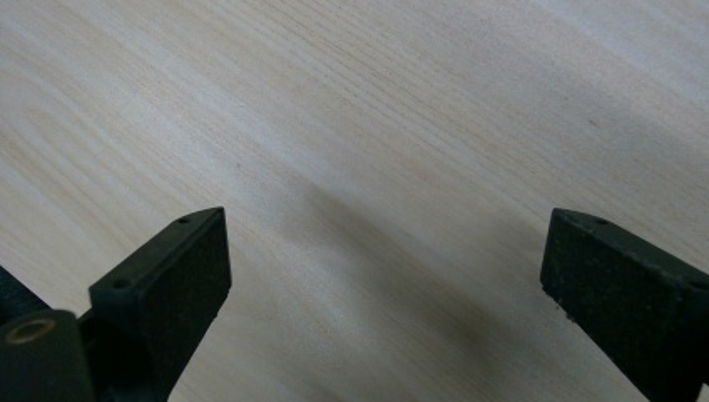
### So how far away from us is the point at (102, 136) in this picture?
A: 41 centimetres
B: 14 centimetres
C: 70 centimetres
D: 24 centimetres
B: 14 centimetres

### For this image, determine the depth of the point at (66, 76).
A: 25 centimetres
B: 7 centimetres
C: 14 centimetres
C: 14 centimetres

### Depth reading at the point at (323, 158)?
A: 12 centimetres
B: 20 centimetres
C: 7 centimetres
A: 12 centimetres

### Where along the depth axis is the point at (154, 126), counting from the camera?
A: 28 centimetres
B: 19 centimetres
C: 13 centimetres
C: 13 centimetres

### depth of the point at (457, 292)
A: 3 centimetres
B: 12 centimetres
C: 1 centimetre
D: 6 centimetres
B: 12 centimetres

